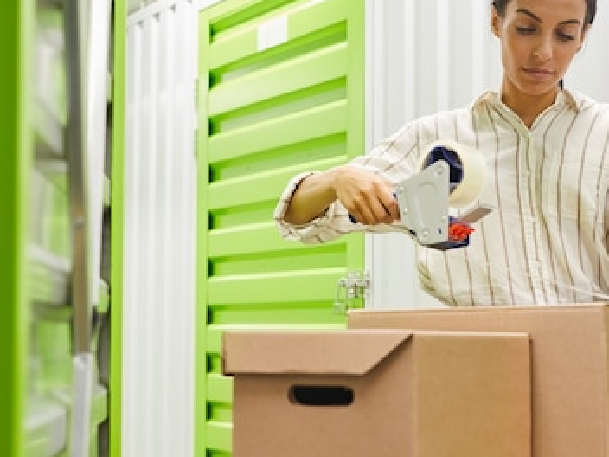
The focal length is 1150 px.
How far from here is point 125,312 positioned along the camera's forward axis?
5.13 meters

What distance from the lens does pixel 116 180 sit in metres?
2.47

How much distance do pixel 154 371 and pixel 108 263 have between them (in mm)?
2629

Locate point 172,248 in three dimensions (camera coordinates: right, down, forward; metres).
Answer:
(-0.57, 0.09, 4.92)

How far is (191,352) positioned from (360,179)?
2657 millimetres

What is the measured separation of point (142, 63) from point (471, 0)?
2.29 metres

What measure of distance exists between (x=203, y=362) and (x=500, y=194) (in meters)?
2.43

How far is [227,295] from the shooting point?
14.7 feet

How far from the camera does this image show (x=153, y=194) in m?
5.09

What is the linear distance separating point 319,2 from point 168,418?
1889mm

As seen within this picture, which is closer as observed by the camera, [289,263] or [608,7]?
[608,7]

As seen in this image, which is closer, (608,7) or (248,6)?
(608,7)

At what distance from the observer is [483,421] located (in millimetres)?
1901

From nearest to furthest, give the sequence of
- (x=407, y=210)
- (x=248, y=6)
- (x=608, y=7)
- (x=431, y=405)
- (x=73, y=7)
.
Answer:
(x=73, y=7), (x=431, y=405), (x=407, y=210), (x=608, y=7), (x=248, y=6)

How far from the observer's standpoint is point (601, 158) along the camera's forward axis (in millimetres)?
2409

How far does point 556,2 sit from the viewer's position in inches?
94.3

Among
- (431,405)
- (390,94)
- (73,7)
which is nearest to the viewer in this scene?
(73,7)

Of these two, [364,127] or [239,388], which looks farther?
[364,127]

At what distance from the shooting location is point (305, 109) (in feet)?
13.5

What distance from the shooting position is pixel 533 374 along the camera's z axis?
2.02 metres

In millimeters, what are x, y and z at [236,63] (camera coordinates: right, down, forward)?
(-270, -655, 4551)

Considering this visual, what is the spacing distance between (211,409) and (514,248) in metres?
2.41

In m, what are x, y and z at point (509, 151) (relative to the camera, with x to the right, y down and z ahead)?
(0.45, -0.17, 2.50)
